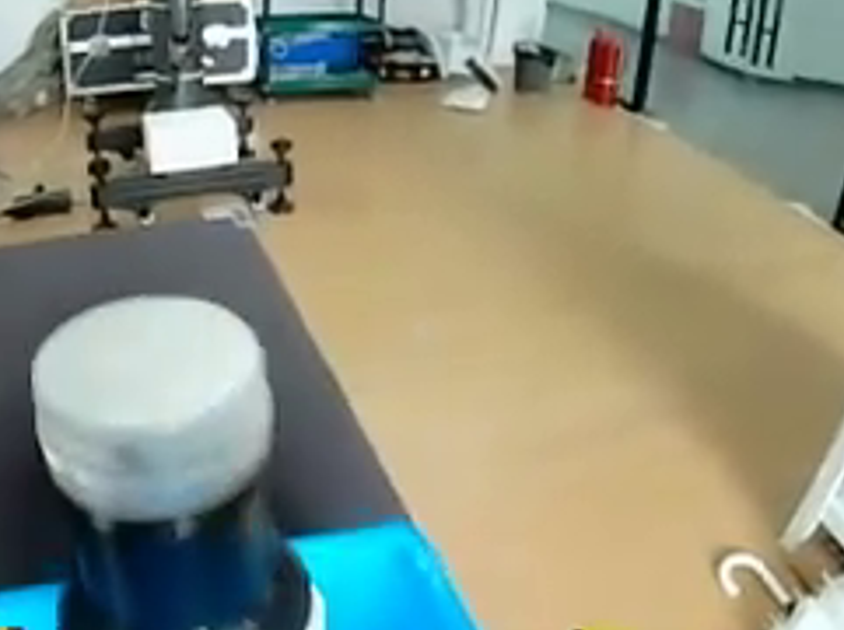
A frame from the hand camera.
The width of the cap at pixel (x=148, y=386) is 3.8 cm.
